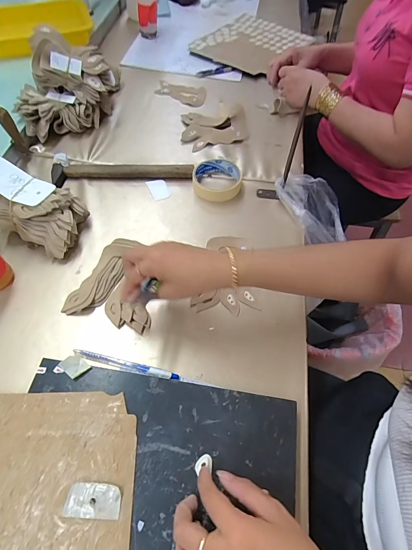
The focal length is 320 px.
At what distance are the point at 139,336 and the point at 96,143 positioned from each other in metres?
0.435

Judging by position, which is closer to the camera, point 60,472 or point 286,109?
point 60,472

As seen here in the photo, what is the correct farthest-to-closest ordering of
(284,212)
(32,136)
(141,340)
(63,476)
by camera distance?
(32,136) → (284,212) → (141,340) → (63,476)

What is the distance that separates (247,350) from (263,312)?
63 mm

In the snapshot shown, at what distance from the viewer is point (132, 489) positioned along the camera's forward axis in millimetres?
307

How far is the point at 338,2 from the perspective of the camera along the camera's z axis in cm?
173.5

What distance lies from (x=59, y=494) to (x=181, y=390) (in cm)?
15.3

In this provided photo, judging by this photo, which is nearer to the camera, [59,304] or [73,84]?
[59,304]

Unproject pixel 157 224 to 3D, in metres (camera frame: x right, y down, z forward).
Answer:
(-0.080, -0.081, 0.542)

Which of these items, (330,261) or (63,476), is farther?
(330,261)

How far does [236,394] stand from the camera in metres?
0.367

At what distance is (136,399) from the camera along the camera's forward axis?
0.358 m

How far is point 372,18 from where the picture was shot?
0.654 meters

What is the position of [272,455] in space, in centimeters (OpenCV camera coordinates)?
(7.0, 19.1, 33.3)

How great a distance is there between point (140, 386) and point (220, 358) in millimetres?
109

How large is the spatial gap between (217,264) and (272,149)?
1.309 feet

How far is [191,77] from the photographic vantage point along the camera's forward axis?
2.610ft

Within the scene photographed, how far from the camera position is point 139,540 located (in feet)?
0.943

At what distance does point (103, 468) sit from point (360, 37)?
858 mm

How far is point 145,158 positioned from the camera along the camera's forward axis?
63.9 centimetres

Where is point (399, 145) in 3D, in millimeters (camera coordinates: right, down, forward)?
(347, -230, 605)

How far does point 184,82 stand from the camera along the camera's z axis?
78.1cm

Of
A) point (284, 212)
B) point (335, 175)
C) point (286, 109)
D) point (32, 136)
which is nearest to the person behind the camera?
point (284, 212)
